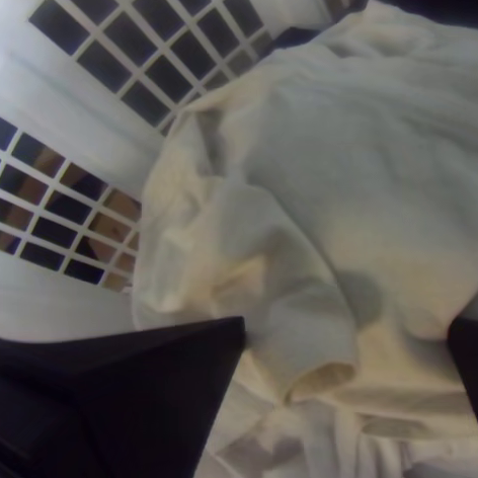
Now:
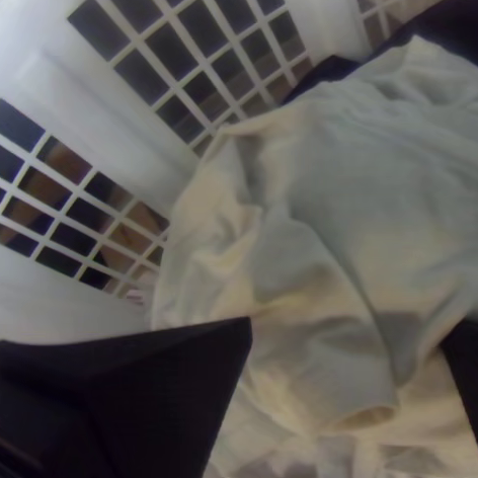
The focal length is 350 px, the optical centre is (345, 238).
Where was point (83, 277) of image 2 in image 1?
[68, 270]
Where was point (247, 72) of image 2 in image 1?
[207, 51]
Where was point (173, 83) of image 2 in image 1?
[135, 69]
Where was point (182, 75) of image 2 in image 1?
[143, 61]
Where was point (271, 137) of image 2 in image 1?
[229, 108]
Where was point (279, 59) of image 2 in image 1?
[237, 36]
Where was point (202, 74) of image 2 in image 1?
[162, 58]
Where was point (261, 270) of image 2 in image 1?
[220, 235]
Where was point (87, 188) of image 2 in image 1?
[62, 181]
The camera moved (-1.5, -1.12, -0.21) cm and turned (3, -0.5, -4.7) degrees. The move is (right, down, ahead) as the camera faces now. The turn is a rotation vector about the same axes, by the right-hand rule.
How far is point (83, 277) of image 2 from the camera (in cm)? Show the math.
Match in image 1: (68, 270)
Lens distortion: too large to triangulate
Depth by eye ≈ 20.4 cm
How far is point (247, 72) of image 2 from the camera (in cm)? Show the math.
Match in image 1: (207, 51)
Lens distortion: too large to triangulate
Depth by eye ≈ 19.6 cm
